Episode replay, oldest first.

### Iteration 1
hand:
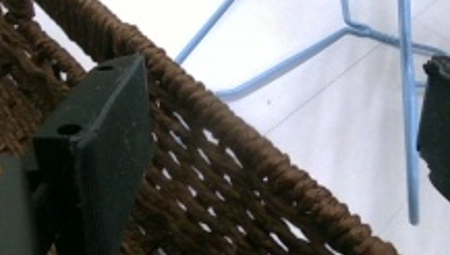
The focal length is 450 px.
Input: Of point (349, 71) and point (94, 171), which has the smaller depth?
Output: point (94, 171)

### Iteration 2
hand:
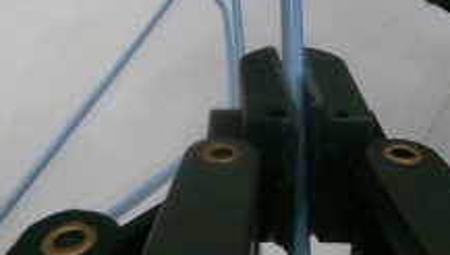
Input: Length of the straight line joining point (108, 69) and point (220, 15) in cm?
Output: 12
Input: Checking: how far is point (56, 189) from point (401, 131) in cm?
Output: 26
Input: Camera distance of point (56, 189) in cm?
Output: 28
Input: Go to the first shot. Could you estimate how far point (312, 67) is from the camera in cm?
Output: 33

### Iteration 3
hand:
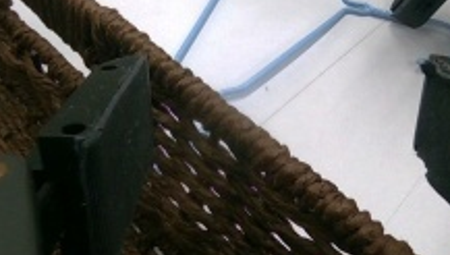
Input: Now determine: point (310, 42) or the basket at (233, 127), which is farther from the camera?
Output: point (310, 42)
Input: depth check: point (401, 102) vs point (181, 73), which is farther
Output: point (401, 102)
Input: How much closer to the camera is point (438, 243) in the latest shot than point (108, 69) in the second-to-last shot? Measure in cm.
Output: 11
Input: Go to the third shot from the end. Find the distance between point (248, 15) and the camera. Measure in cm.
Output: 36
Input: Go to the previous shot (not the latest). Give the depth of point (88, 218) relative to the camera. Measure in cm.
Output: 7
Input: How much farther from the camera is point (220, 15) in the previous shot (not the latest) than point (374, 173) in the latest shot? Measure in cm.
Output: 15
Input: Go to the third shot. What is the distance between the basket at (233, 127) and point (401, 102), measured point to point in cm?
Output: 21
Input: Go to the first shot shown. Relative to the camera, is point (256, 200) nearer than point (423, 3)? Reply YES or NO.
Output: YES
